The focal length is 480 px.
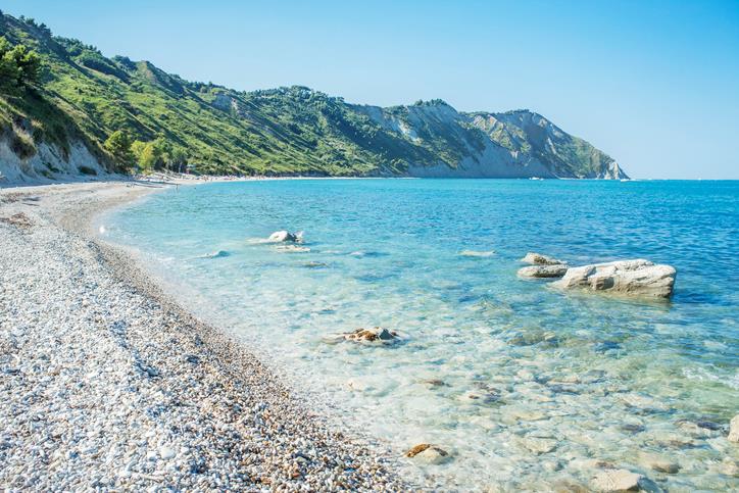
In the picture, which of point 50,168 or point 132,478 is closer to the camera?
point 132,478

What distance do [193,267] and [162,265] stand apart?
164cm

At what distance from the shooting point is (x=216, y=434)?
27.8 ft

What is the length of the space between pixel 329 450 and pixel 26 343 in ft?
28.2

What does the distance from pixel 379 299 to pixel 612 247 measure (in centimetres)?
2576

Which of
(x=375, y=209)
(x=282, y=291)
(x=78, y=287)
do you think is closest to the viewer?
(x=78, y=287)

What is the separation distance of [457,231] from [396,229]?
6.02m

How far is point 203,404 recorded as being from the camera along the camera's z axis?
970cm

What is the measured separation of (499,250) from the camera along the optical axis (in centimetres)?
3484

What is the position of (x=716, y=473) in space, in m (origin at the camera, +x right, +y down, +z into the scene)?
(6.34, 4.15, 8.73)

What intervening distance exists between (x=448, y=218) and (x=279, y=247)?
2978 centimetres

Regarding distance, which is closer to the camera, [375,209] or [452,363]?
[452,363]

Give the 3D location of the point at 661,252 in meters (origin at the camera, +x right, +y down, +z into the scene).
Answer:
(22.15, 0.46, 36.12)

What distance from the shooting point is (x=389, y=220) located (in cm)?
5544

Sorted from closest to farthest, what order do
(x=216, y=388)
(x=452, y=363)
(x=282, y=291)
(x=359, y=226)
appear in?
(x=216, y=388) < (x=452, y=363) < (x=282, y=291) < (x=359, y=226)

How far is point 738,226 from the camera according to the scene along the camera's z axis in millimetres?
56250

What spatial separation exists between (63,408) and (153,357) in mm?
3156

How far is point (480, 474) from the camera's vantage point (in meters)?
8.58

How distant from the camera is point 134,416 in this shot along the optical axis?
28.7ft

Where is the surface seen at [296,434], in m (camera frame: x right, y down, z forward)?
(-1.41, 3.62, 9.20)

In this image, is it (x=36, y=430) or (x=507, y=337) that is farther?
(x=507, y=337)

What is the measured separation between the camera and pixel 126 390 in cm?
980

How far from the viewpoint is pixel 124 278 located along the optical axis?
2106cm
